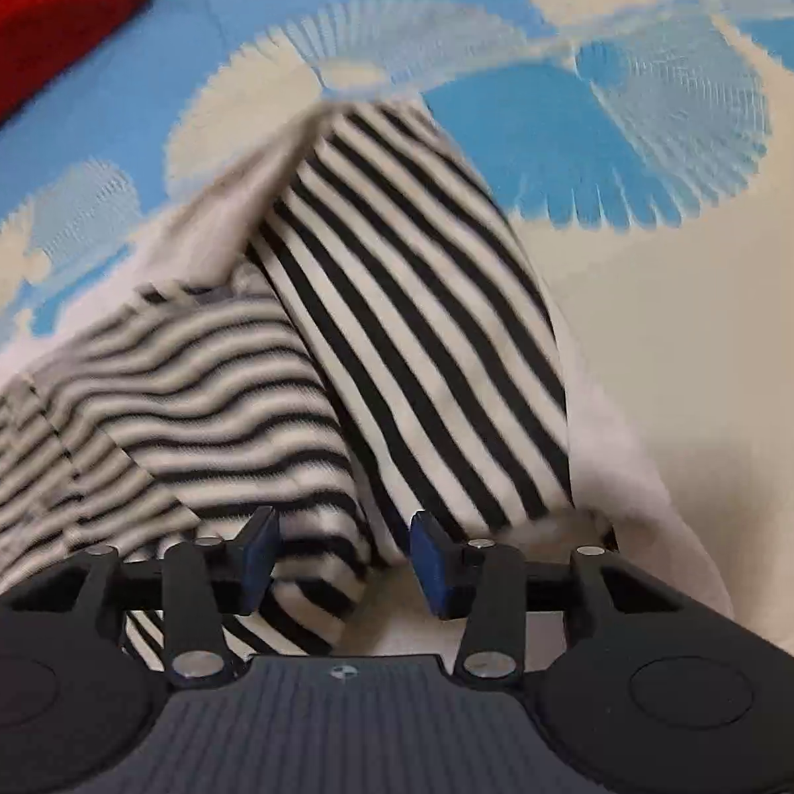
depth to the black-and-white striped garment at (388, 252) (centimetres):
22.7
the black-and-white striped garment at (388, 252) measured width (centimetres):
10.7
